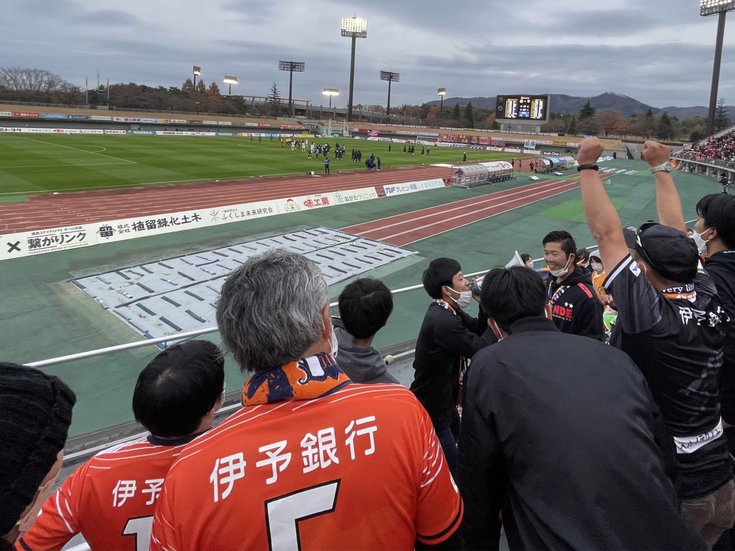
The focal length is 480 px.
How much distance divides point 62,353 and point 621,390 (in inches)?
393

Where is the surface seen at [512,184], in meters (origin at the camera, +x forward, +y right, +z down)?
(32.36, 10.10, -6.33)

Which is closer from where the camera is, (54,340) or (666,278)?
(666,278)

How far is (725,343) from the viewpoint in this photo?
93.6 inches

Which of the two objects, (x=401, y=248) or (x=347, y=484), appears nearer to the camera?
(x=347, y=484)

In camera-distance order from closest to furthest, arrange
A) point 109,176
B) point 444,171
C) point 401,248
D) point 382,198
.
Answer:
point 401,248, point 382,198, point 109,176, point 444,171

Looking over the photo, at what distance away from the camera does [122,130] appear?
6485 centimetres

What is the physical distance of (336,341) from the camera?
2402 millimetres

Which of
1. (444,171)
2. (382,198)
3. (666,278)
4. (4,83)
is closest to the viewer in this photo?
(666,278)

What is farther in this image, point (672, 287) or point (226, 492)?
point (672, 287)

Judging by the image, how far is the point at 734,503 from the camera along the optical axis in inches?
88.2

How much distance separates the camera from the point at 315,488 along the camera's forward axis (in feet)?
4.65

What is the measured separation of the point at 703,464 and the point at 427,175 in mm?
35559

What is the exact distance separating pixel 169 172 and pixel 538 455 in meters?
34.4

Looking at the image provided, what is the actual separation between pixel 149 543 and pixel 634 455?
1787 millimetres

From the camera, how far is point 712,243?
2790 mm

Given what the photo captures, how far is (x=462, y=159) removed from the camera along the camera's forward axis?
1996 inches

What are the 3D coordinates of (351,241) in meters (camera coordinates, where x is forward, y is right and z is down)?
(16.54, -0.51, -1.19)

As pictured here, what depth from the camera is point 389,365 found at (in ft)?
18.6

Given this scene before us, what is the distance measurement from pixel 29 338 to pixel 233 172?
2554 cm

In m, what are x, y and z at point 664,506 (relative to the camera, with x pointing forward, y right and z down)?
(1.50, 0.98, 0.76)

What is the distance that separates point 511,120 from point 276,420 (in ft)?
224

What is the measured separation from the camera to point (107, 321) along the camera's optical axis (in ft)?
34.6
